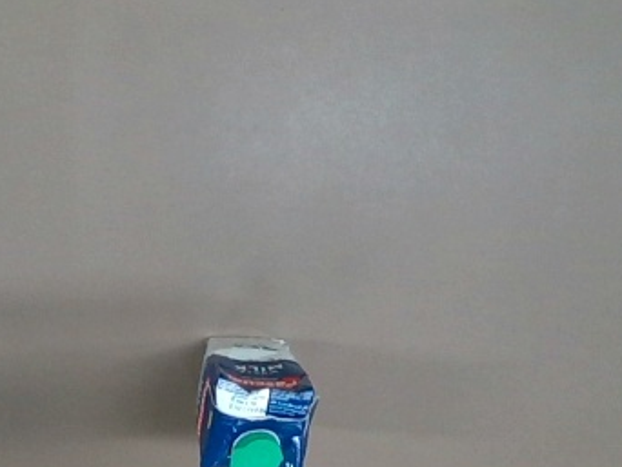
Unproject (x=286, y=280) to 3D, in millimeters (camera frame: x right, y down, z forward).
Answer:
(-23, 44, 649)

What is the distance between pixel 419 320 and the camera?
2.182 feet

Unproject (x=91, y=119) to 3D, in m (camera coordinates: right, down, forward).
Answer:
(-0.195, -0.102, 0.620)

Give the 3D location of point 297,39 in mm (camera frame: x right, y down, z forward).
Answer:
(-13, -171, 636)

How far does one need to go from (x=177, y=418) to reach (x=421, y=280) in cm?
26.2

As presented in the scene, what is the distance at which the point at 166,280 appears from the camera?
2.088ft

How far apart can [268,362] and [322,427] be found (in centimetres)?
15.9

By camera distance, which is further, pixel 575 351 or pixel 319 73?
pixel 575 351

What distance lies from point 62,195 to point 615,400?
556 mm

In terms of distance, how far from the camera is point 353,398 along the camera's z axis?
0.66 metres

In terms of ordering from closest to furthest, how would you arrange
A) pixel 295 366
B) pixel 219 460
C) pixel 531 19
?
1. pixel 219 460
2. pixel 295 366
3. pixel 531 19

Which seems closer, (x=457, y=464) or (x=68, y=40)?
(x=68, y=40)

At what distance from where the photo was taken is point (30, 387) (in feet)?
2.06

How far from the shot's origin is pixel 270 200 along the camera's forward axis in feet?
2.11

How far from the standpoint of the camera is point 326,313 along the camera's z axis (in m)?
0.66

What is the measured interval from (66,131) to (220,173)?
0.14 meters

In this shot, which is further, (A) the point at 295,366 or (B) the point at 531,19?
(B) the point at 531,19

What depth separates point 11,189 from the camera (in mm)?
616

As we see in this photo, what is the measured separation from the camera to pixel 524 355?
0.68m

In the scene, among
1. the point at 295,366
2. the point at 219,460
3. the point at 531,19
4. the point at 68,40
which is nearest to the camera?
the point at 219,460

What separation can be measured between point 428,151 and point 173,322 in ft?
0.92

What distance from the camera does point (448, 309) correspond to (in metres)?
0.67

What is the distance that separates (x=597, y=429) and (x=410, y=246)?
0.26m
